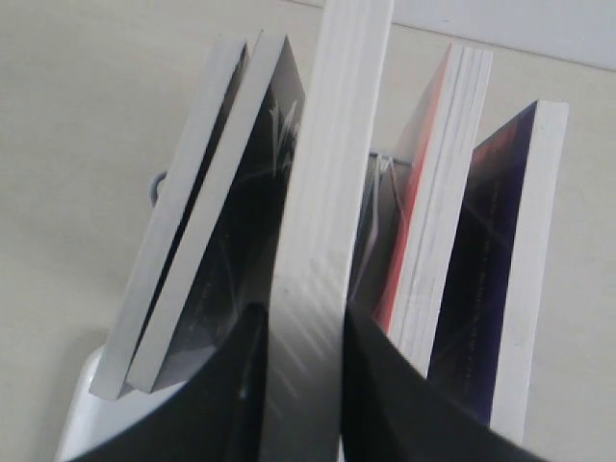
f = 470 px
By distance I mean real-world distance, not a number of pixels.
Say how far pixel <383, 432> is from pixel <607, 244>.

374 millimeters

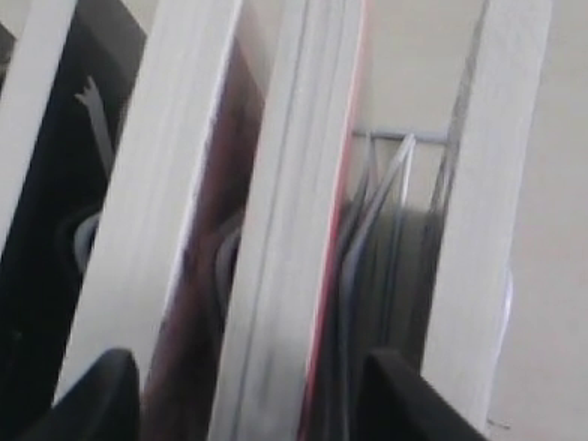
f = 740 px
Say how far pixel <107, 63> is from pixel <8, 405>.

82 millimeters

